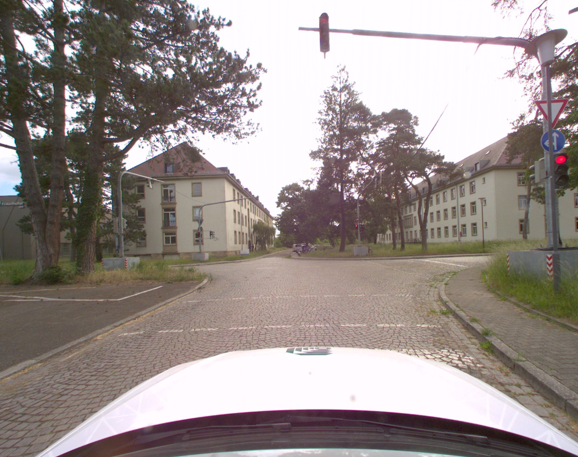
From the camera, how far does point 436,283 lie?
9.83 m

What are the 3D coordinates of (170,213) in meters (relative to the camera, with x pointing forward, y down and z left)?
(41.43, -2.11, 17.23)

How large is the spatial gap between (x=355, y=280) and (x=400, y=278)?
2094 millimetres

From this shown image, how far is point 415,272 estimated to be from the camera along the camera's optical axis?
548 inches

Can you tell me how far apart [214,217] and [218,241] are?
3.52 meters

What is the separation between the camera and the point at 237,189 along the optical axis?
160 ft

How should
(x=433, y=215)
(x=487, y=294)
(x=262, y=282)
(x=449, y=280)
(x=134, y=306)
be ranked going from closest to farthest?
(x=487, y=294), (x=134, y=306), (x=449, y=280), (x=262, y=282), (x=433, y=215)

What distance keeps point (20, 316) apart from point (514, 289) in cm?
1191

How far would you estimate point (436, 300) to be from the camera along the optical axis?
6.99 m

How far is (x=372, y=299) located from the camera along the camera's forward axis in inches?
287

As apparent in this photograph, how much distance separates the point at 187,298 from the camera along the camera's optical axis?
9.16 meters

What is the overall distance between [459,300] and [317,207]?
28767mm

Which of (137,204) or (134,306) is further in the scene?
(137,204)

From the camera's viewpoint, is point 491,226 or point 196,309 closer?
point 196,309

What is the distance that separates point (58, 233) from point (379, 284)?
47.2ft

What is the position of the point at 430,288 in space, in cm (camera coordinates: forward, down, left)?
(890, 200, -479)

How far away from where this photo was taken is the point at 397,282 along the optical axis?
10165mm

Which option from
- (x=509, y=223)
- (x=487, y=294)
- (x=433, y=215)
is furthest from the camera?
(x=433, y=215)

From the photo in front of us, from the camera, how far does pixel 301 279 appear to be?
40.1 feet

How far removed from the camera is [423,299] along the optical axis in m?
7.16

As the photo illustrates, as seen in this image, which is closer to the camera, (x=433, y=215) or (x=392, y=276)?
(x=392, y=276)

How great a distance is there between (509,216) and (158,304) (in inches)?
1879

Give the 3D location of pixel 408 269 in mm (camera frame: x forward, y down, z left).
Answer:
(15152, 2306, -6836)
